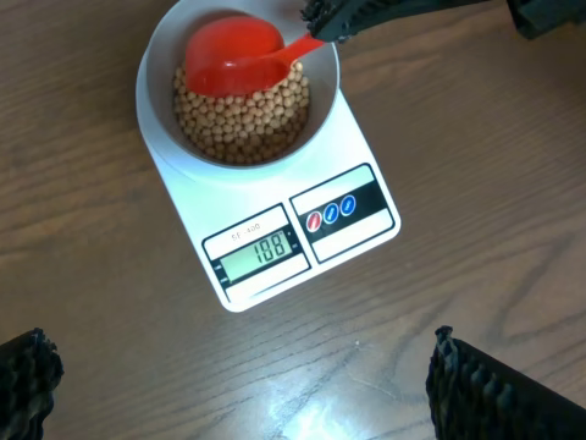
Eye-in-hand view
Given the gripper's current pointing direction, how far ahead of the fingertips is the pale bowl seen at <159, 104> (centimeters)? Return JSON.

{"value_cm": 18.7}

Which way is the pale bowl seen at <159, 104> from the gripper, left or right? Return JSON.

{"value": "left"}

